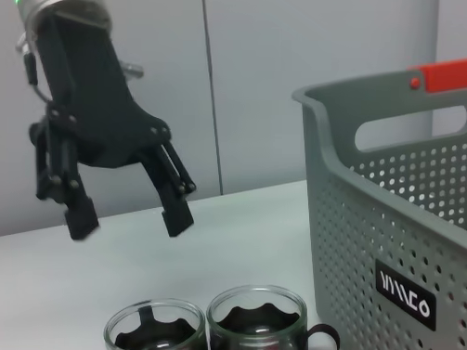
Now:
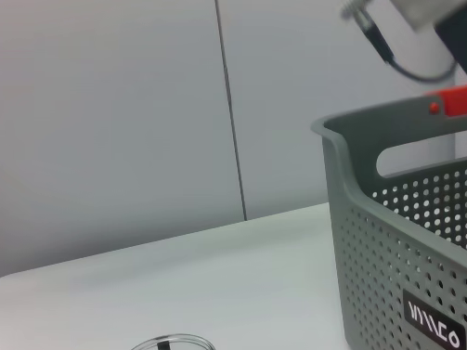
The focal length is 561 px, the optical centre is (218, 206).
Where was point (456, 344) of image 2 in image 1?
[426, 314]
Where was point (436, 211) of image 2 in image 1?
[411, 188]
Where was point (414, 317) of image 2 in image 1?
[385, 287]
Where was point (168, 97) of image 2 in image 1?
[147, 64]
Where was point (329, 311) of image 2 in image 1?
[301, 285]
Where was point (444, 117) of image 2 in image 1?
[424, 93]
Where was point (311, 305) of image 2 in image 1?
[284, 279]
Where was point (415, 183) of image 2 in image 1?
[392, 159]
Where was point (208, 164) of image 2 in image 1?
[186, 136]
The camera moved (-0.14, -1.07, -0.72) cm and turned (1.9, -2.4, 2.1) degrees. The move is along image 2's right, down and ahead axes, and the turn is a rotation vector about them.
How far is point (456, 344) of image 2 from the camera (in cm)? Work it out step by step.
In image 1: (426, 314)
Lens distortion: small
Corrected for the turn = (426, 314) rotated by (-1.9, 2.4, -2.1) degrees = (459, 327)
Parallax in y = 327 - 344 = -17 px
Pixels from centre = 327 - 206 = 121 px
Depth = (focal length * move down - pixels from centre * move ahead) / parallax = (561 * (-1.07) - 121 * (-0.72)) / (-17) = (-600.27 - (-87.12)) / (-17) = -513.15 / (-17) = 30.2 cm
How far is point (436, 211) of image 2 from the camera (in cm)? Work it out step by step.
In image 1: (411, 188)
Lens distortion: small
Corrected for the turn = (411, 188) rotated by (-1.9, 2.4, -2.1) degrees = (437, 199)
Parallax in y = 199 - 211 = -12 px
Pixels from centre = 199 - 206 = -7 px
Depth = (focal length * move down - pixels from centre * move ahead) / parallax = (561 * (-1.07) - (-7) * (-0.72)) / (-12) = (-600.27 - 5.04) / (-12) = -605.31 / (-12) = 50.4 cm
